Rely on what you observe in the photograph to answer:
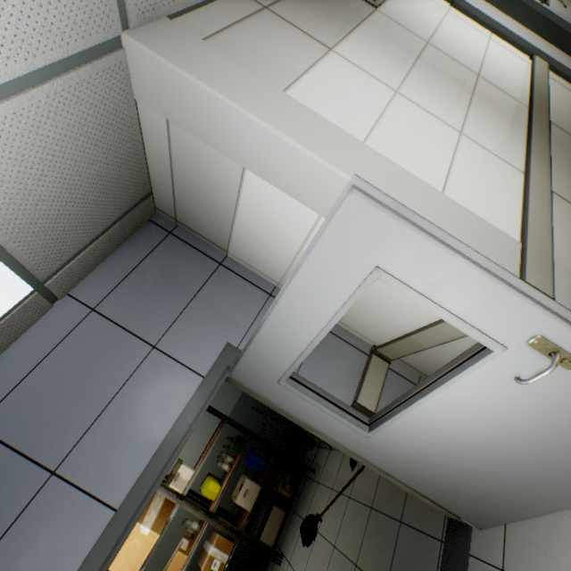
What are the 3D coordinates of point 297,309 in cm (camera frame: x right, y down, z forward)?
(6, 12, 148)

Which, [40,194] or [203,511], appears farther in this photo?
[203,511]

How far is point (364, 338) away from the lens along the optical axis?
7.93 ft

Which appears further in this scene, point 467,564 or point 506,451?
point 467,564

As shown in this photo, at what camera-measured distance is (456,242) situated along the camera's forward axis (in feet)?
3.77

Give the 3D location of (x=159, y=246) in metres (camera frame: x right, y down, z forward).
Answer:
(-1.01, -0.31, 2.29)

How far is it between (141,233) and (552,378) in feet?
8.80

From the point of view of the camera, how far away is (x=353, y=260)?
125 centimetres

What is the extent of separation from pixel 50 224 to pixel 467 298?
2062 millimetres

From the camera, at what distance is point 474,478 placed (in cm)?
172

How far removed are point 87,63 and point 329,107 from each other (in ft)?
3.76

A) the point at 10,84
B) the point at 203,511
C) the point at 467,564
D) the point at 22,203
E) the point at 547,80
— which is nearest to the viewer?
the point at 10,84

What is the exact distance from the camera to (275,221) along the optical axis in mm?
1815

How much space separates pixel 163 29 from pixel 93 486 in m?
2.42

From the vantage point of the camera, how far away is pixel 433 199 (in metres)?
1.42

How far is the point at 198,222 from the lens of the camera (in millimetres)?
2240

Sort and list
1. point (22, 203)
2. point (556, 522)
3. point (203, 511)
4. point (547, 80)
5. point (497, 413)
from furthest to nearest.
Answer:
point (203, 511) > point (547, 80) > point (556, 522) > point (497, 413) > point (22, 203)

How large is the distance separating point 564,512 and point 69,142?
3.31m

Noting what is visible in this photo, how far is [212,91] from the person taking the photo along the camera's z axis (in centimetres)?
131

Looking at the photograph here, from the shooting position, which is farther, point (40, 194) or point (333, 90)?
point (333, 90)

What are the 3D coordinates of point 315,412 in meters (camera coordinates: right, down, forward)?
(0.19, 0.83, 1.85)

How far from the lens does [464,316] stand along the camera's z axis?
123 centimetres

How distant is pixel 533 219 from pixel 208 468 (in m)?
5.50
